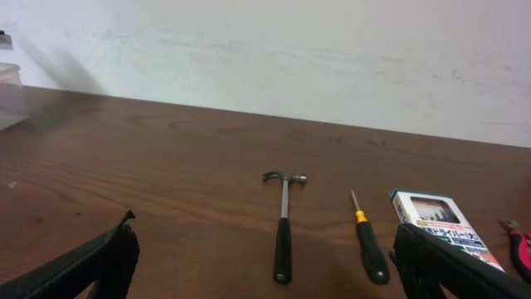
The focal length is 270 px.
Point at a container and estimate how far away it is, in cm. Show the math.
Pixel: (13, 112)
Edge pixels: (13, 64), (13, 124)
Apparent span = 124 − 64 = 60 px
Physical span ≈ 10.9 cm
Distance from the camera = focal length × physical span ÷ apparent span = 270 × 10.9 ÷ 60 = 49.0 cm
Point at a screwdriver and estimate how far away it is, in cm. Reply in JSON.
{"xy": [375, 262], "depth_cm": 28.1}
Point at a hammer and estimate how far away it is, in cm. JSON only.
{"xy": [283, 250], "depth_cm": 28.9}
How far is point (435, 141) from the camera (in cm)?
57.7
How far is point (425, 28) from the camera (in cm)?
48.9
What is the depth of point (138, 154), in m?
0.445
